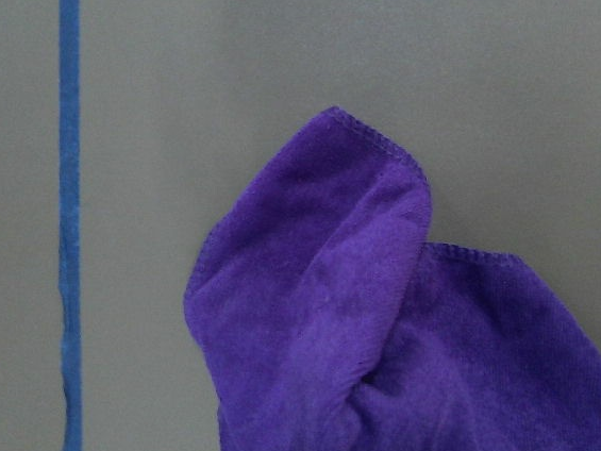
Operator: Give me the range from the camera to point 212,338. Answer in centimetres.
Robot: 20.1 centimetres.
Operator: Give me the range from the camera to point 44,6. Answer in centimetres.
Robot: 22.2 centimetres.
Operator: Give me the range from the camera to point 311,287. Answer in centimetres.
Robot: 19.5 centimetres.
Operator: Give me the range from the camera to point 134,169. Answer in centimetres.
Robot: 21.9 centimetres.
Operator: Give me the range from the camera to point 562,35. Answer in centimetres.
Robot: 18.9 centimetres.
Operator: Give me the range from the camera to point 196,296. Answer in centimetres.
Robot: 20.6 centimetres.
